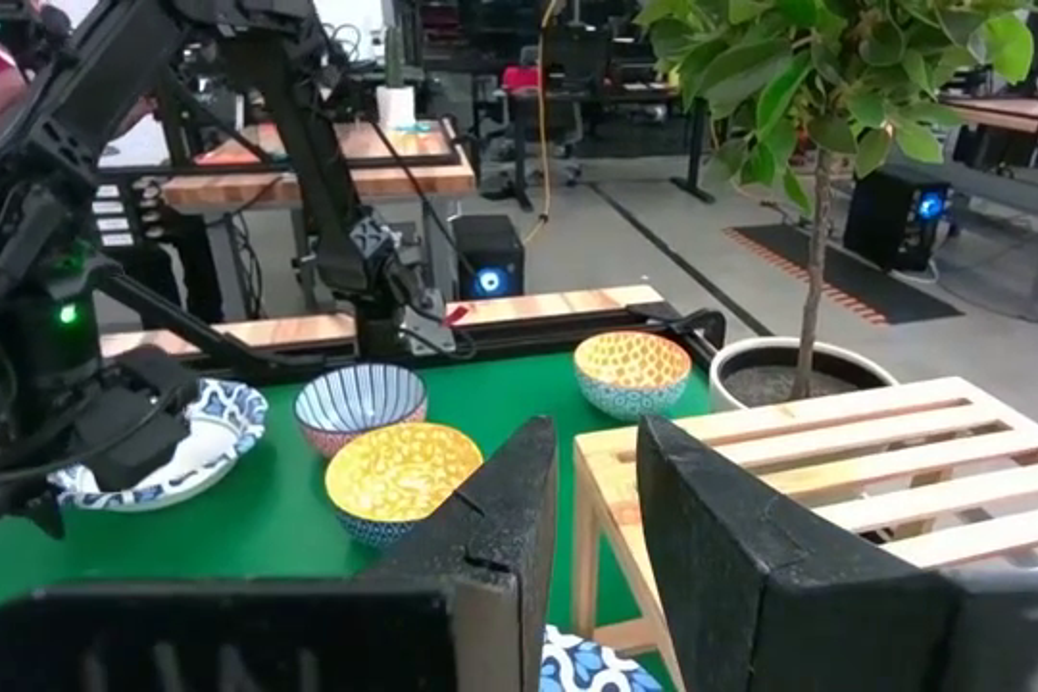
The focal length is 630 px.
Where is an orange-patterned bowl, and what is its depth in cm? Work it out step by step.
Location: (633, 366)
Edge pixels: (577, 375), (689, 375)
Apparent size = 689 - 577 = 112 px
Actual size: about 11.6 cm
Depth = focal length * actual size / apparent size = 630 * 11.6 / 112 = 65.2 cm
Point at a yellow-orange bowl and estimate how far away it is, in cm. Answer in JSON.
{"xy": [402, 468], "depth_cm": 53.4}
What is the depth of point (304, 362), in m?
0.719
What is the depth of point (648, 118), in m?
5.611
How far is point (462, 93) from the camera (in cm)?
521.4
